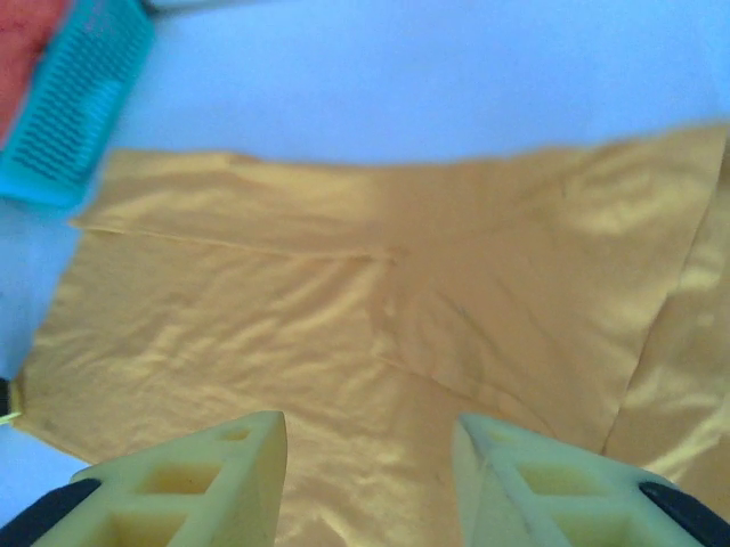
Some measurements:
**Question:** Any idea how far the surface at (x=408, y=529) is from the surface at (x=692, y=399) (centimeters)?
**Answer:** roughly 19.0cm

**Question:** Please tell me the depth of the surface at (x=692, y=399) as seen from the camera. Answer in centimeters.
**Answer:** roughly 25.5cm

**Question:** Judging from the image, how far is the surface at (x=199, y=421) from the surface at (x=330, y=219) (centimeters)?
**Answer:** roughly 20.7cm

